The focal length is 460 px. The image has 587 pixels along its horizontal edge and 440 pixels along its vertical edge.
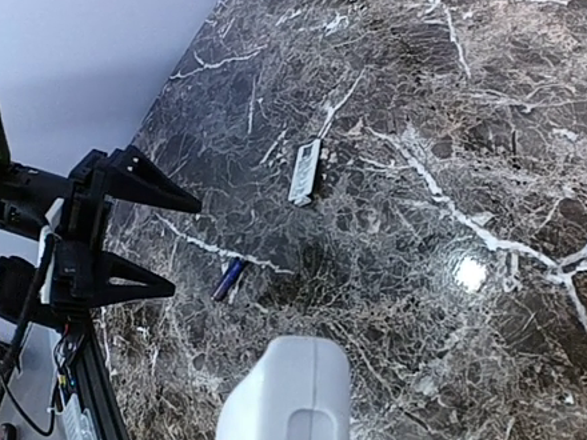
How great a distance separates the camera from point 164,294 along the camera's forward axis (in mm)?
378

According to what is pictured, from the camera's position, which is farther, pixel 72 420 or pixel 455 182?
pixel 72 420

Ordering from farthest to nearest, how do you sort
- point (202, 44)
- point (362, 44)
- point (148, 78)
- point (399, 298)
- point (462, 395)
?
1. point (148, 78)
2. point (202, 44)
3. point (362, 44)
4. point (399, 298)
5. point (462, 395)

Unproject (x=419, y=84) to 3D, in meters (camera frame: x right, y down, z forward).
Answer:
(0.092, -0.099, 0.316)

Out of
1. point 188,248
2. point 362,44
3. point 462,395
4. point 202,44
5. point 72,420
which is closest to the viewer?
point 462,395

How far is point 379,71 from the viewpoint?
35.3cm

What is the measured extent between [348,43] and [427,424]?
327mm

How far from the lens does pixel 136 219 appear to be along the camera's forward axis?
0.591 metres

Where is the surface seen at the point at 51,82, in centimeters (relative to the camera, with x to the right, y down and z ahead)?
(-40.6, -23.7, 67.5)

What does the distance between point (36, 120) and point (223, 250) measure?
50.5 cm

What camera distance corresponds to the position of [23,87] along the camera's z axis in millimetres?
654

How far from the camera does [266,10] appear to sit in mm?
571

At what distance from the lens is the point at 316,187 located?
35.2 cm

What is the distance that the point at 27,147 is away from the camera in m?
0.692

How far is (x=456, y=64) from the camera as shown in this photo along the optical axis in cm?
29.7

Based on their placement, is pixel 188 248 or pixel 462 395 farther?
pixel 188 248

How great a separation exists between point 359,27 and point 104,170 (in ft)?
0.854

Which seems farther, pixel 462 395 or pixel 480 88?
pixel 480 88

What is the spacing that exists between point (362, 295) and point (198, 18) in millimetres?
667

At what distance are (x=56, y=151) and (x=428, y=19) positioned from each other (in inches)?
25.64

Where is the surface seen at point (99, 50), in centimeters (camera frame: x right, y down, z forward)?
(-32.8, -29.4, 69.7)

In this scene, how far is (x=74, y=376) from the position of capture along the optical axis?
0.550 m

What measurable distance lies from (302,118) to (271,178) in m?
0.062
